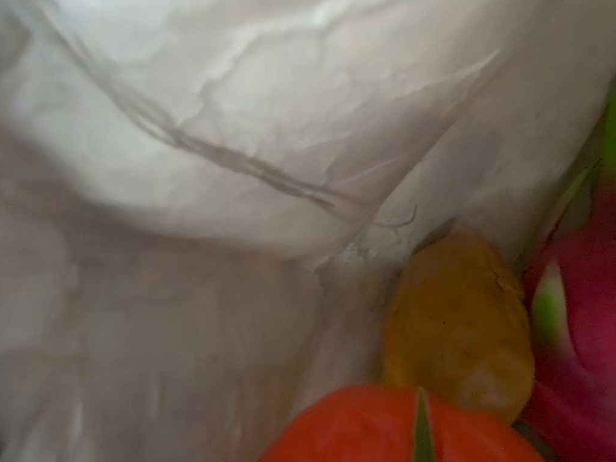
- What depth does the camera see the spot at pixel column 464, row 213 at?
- approximately 7.3 inches
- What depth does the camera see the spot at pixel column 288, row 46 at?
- approximately 2.3 inches
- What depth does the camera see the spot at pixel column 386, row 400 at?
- approximately 3.2 inches
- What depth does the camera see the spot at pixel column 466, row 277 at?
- approximately 6.2 inches
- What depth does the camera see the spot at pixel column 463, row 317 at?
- approximately 5.7 inches
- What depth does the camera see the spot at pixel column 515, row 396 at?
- approximately 5.2 inches
